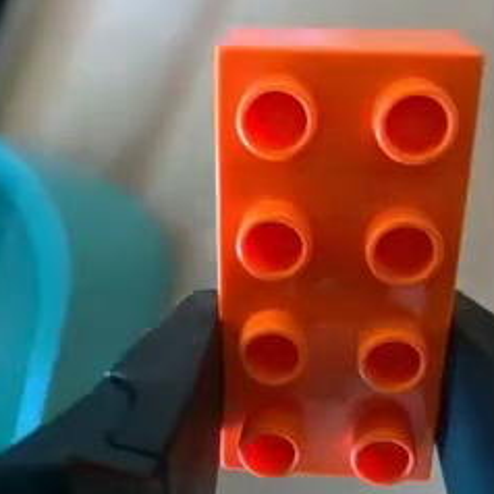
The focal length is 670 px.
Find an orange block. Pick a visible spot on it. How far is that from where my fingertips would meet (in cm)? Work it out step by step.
Where the fingertips would meet: at (326, 327), depth ≈ 11.0 cm
Orange block: at (345, 111), depth ≈ 8.0 cm
Ahead = object depth − fingertip depth = 8.0 − 11.0 = -3.0 cm
Right of the fingertips ≈ 0.0 cm
Down from the fingertips ≈ -3.1 cm
Total distance = √(ahead² + right² + down²) = √((-3.0)² + 0.0² + (-3.1)²) = 4.3 cm
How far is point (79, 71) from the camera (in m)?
0.273
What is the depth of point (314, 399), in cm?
9.3
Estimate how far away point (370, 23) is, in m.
0.225
